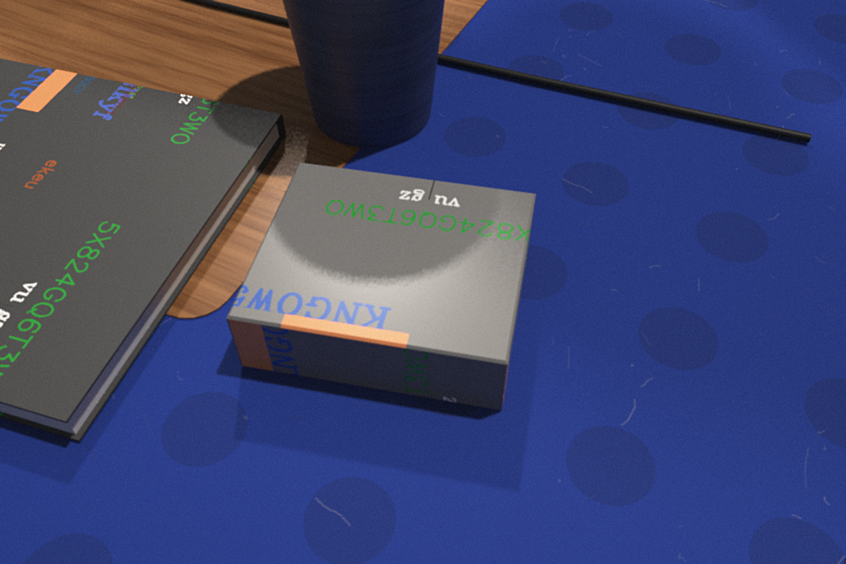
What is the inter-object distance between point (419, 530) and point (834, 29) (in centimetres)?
31.9

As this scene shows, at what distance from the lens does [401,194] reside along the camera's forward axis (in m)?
0.269

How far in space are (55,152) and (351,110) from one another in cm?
11.6

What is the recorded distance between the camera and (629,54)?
14.48 inches

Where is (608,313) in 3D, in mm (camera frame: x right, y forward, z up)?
(63, 268, -11)

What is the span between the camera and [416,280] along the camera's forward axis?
9.60 inches

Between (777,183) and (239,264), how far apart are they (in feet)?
0.686

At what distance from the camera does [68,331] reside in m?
0.249

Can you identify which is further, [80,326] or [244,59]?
[244,59]

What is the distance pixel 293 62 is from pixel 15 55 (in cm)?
13.2

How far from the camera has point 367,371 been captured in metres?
0.242

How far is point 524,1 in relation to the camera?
39.9 cm

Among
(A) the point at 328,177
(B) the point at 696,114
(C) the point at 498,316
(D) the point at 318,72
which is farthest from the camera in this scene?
(B) the point at 696,114

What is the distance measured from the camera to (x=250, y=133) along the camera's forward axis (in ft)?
1.025

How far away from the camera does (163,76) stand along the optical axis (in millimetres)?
358

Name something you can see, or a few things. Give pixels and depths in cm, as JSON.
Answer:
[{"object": "box", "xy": [388, 285], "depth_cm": 24.3}]

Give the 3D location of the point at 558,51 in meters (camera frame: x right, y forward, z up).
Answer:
(0.063, 0.370, 0.108)
